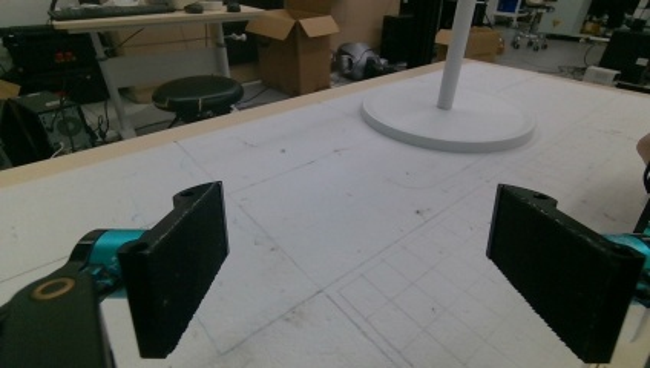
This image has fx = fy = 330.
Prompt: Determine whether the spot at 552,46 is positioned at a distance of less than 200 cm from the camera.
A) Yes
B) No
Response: B

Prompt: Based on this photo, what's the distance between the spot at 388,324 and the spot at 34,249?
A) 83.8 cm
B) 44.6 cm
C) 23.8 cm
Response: C

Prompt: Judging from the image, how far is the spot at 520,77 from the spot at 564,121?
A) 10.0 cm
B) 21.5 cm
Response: B

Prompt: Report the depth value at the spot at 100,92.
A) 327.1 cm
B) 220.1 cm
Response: B

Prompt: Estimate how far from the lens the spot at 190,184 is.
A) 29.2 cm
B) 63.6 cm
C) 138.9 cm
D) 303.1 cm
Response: A

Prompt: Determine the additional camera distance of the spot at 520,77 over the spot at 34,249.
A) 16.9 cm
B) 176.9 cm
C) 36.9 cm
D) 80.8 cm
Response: C

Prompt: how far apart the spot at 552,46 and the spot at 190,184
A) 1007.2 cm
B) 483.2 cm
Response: B

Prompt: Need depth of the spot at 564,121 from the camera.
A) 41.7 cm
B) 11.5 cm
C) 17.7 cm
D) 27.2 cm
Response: A

